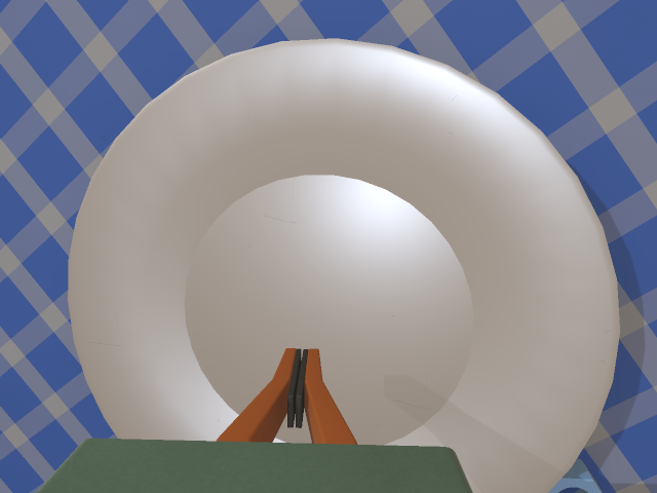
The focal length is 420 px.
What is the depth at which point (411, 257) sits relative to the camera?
193 mm

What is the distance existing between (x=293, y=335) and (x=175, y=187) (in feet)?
0.299

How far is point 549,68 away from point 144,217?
190 mm

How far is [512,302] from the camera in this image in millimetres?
185

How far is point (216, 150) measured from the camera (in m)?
0.191

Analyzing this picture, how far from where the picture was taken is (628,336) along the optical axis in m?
0.188

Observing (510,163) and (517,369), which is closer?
(510,163)

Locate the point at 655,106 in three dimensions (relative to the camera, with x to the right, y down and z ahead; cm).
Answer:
(13.0, -5.6, 16.8)

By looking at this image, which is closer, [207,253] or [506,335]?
[506,335]

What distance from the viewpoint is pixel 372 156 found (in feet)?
0.601

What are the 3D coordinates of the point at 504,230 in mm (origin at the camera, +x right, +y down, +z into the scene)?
(74, -7, 177)

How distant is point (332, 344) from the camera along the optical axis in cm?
20.9

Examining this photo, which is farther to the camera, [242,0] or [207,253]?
[207,253]

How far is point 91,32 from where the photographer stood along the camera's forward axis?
201 millimetres

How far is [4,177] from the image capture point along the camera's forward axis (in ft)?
0.740

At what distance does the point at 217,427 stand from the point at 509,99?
0.704 ft

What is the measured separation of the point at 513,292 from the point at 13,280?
0.264 meters

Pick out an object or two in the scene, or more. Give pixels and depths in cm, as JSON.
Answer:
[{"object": "nut", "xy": [577, 480], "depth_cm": 19.2}, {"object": "plate", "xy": [347, 261], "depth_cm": 19.9}]
